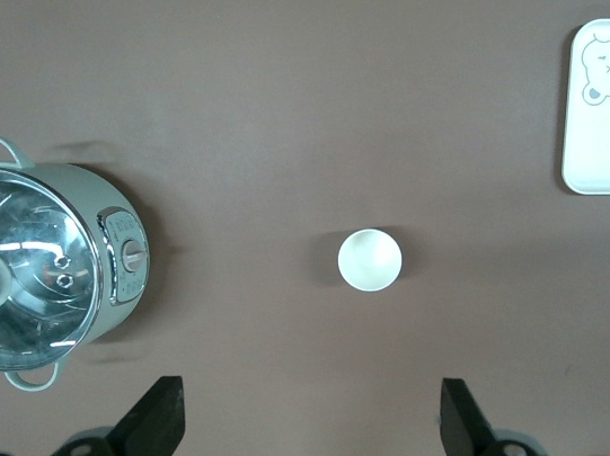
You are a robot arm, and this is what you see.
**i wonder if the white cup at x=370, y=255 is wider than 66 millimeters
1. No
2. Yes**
2

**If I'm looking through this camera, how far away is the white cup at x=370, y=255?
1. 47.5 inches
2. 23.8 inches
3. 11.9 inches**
2

